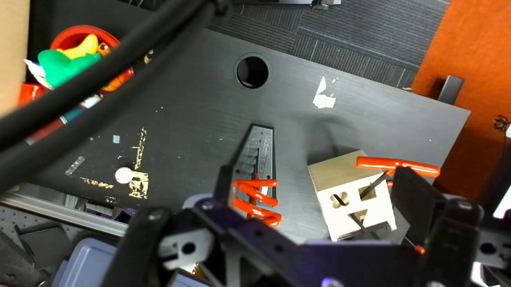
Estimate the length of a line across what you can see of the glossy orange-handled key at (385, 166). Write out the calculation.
Actual span ≈ 13.4 cm
Opposite edges: (356, 164), (439, 170)
Span in pixels = √((439 - 356)² + (170 - 164)²) = 83 px
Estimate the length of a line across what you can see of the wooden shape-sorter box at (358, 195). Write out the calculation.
Actual span ≈ 14.3 cm
Opposite edges: (320, 207), (387, 186)
Span in pixels = √((387 - 320)² + (207 - 186)²) = 70 px
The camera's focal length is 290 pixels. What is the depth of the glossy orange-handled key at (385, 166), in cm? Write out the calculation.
Distance from the camera = focal length · actual span / span in pixels = 290 · 13.4 / 83 = 46.8 cm
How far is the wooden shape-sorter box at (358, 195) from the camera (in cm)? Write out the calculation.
Distance from the camera = focal length · actual span / span in pixels = 290 · 14.3 / 70 = 59.2 cm
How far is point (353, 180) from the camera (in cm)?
60.4
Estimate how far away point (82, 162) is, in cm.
75.6
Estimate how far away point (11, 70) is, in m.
0.622
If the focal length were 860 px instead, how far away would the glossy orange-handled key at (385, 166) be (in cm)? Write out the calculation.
Distance from the camera = focal length · actual span / span in pixels = 860 · 13.4 / 83 = 138.8 cm
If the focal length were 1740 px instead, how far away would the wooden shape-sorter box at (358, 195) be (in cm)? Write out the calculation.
Distance from the camera = focal length · actual span / span in pixels = 1740 · 14.3 / 70 = 355.5 cm
